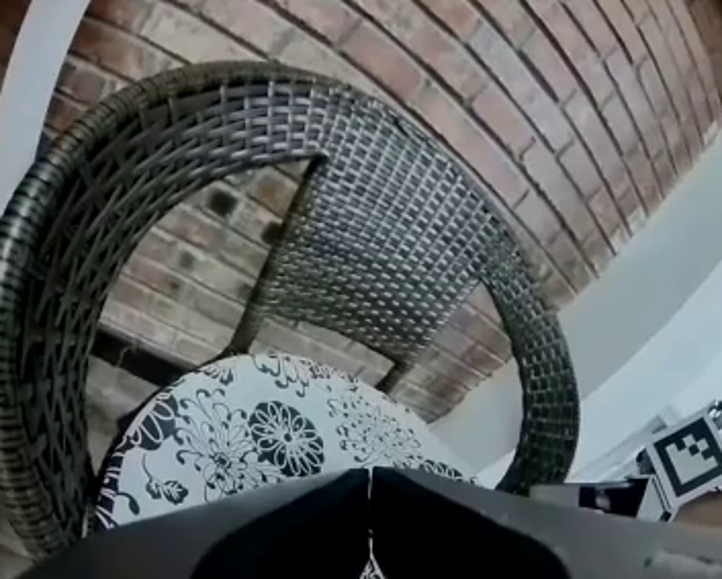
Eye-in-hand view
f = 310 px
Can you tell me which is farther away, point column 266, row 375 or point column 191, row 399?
Point column 266, row 375 is the farther one.
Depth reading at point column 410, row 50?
Somewhere near 358 mm.
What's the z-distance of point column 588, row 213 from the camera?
Close to 513 mm.
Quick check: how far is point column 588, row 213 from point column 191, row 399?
Somewhere around 688 mm.
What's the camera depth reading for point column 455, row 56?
Depth: 365 mm.
